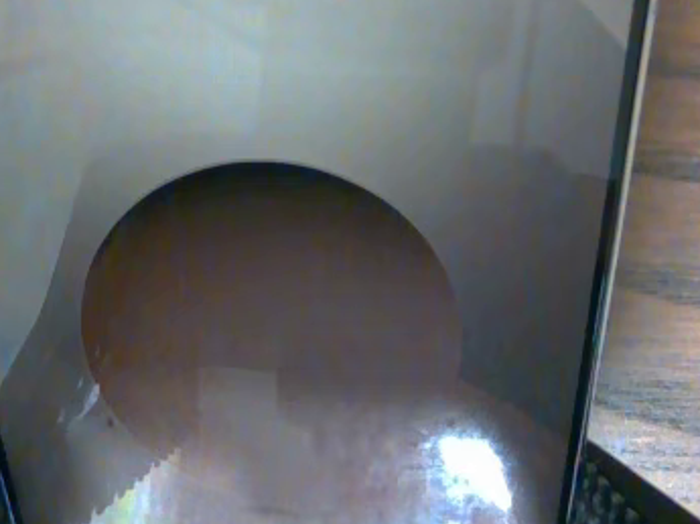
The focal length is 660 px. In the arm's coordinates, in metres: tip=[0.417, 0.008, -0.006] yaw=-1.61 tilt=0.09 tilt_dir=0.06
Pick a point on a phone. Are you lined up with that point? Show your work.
Phone: at (270, 92)
Spot straight below the gripper: (298, 479)
Error right in the image ≈ -0.003 m
Error up in the image ≈ 0.056 m
Image right, in the arm's axes = (cos(yaw), sin(yaw)) = (cos(-1.61), sin(-1.61)) = (-0.039, -0.999)
Image up, in the arm's axes = (-sin(yaw), cos(yaw)) = (0.999, -0.039)
Move = error right × image right + error up × image up = -0.003 × (-0.039, -0.999) + 0.056 × (0.999, -0.039) = (0.056, 0.001) m
New position = tip + move = (0.417, 0.008) + (0.056, 0.001) = (0.473, 0.009) m
Distance to move = √(0.056² + 0.001²) = 0.056 m
Lined up (within 0.02 m)? 0.056 ≥ 0.02, so no
